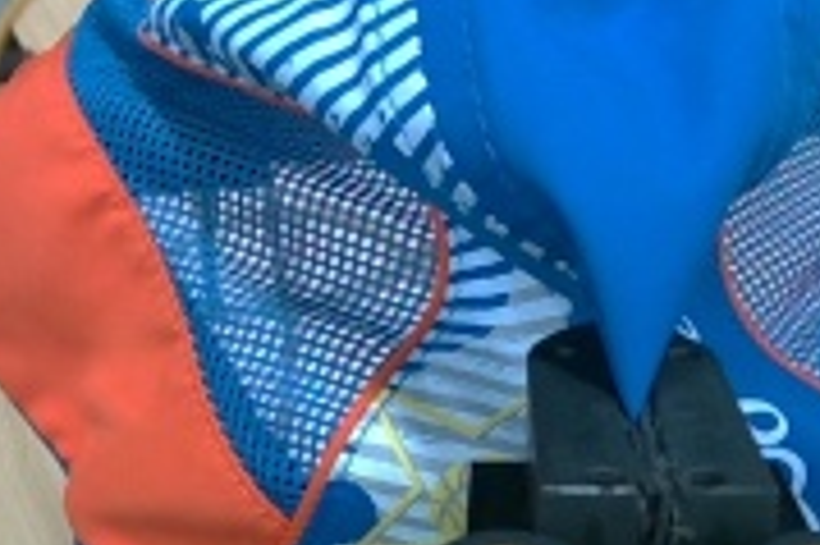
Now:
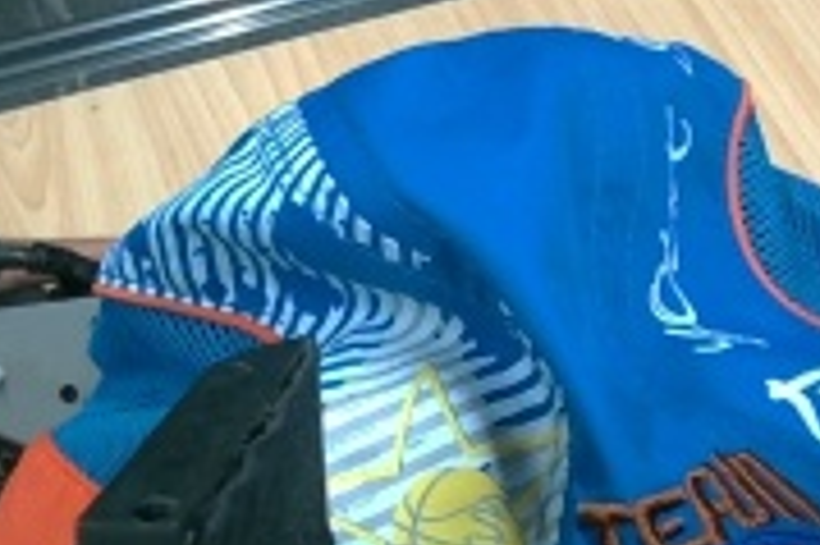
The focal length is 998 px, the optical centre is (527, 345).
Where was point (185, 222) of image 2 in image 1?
moved
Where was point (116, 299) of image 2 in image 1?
moved
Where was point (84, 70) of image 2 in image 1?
out of view
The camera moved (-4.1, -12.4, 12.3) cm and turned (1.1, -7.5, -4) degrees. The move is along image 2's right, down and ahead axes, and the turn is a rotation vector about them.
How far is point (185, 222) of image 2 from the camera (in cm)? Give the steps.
In image 1: it moved, so can't triangulate
Depth by eye ≈ 14.7 cm
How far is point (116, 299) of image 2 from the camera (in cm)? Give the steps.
In image 1: it moved, so can't triangulate
Depth by eye ≈ 16.9 cm
